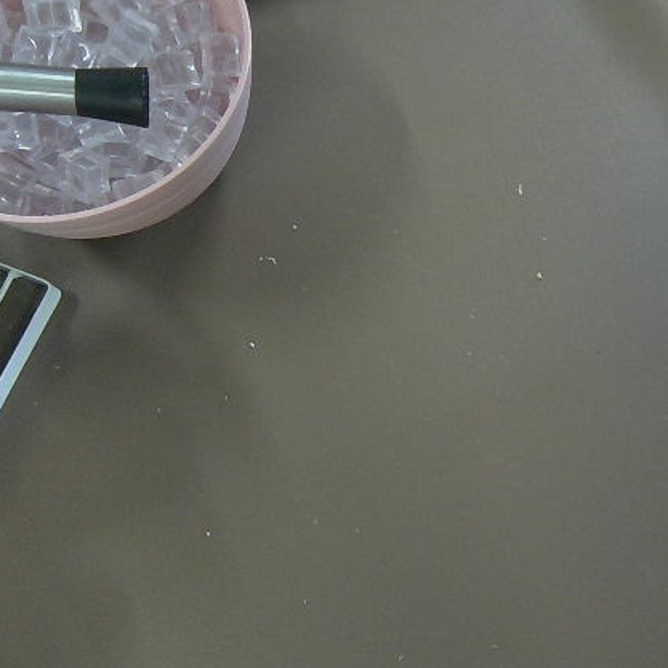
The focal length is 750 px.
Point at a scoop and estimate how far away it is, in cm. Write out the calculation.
Location: (98, 93)
Edges: (32, 110), (34, 65)
Span in the image = sqrt((34 - 32)**2 + (110 - 65)**2) = 45 px
Real span ~ 2.2 cm
Distance from the camera = focal length * real span / span in the image = 750 * 2.2 / 45 = 36.7 cm
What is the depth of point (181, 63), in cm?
43.2
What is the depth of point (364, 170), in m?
0.478
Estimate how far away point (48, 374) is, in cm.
43.4
